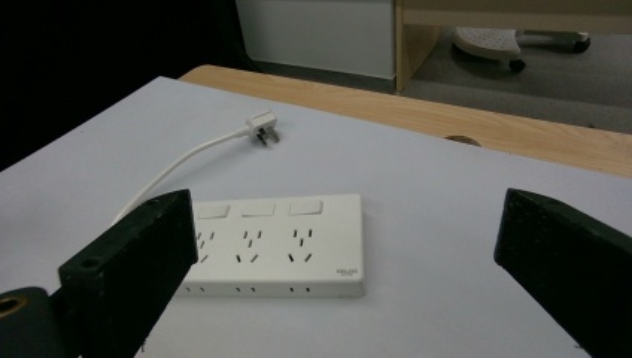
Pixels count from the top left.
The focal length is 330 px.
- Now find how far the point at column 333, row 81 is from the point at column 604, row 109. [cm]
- 107.7 cm
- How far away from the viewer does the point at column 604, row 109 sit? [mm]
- 1203 mm
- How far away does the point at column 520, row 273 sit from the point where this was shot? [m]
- 0.086 m
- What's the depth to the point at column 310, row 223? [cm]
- 27.5 cm
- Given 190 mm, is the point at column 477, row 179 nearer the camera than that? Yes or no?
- no
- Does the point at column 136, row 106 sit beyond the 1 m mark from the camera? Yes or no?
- no
